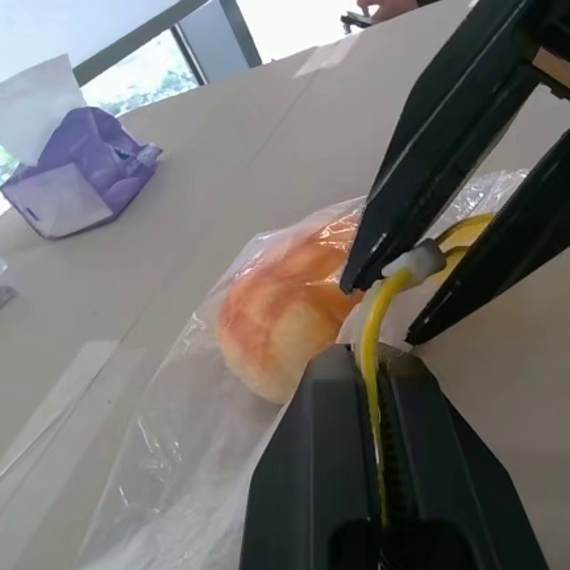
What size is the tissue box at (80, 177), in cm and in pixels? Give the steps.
True size ≈ 12.4 cm
Opposite edges: (34, 228), (124, 130)
Apparent size = √((124 − 34)² + (228 − 130)²) = 133 px
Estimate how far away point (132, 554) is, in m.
0.181
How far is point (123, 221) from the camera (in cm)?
44.9
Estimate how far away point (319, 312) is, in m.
0.188
